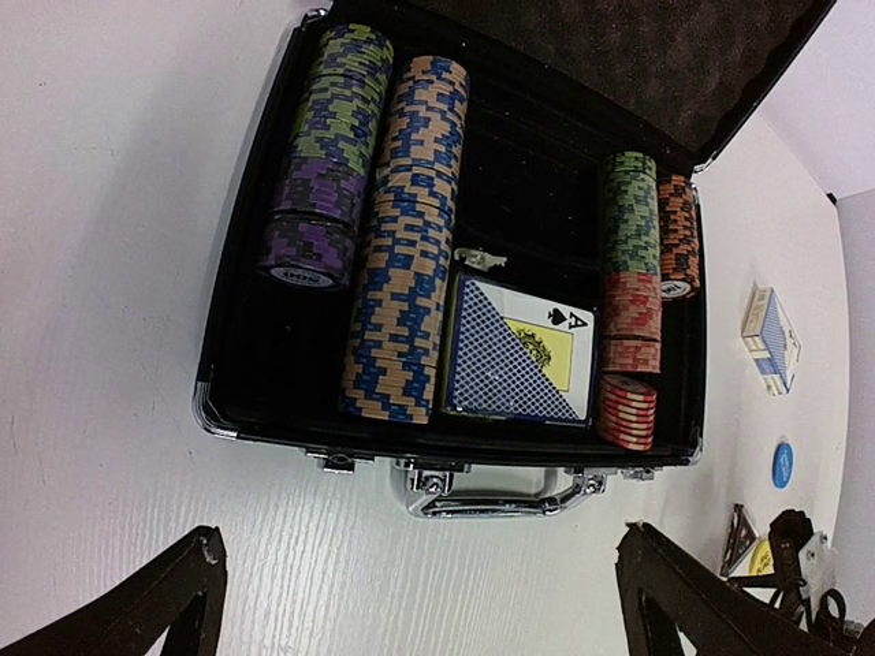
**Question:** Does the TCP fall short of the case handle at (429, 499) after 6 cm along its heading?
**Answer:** Yes.

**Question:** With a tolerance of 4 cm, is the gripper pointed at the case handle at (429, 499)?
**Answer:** No.

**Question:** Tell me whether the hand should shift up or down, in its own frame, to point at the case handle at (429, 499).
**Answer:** Down.

